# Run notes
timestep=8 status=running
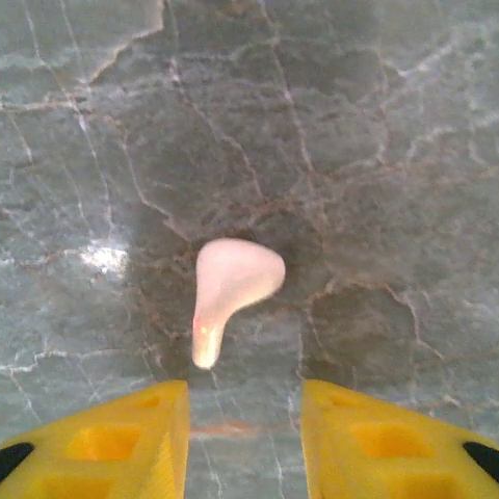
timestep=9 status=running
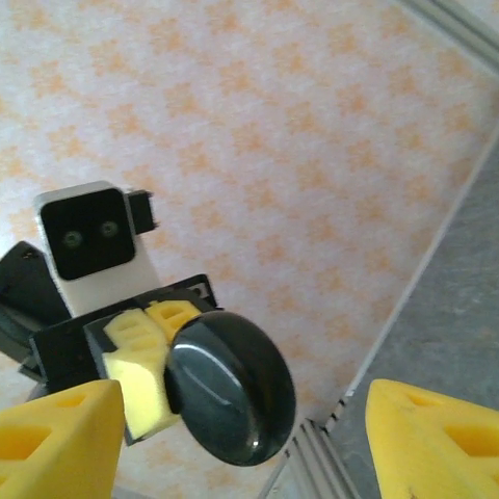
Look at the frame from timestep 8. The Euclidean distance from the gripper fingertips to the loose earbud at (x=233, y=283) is 3.1 cm.
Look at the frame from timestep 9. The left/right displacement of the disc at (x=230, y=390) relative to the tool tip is 0.4 cm to the left.
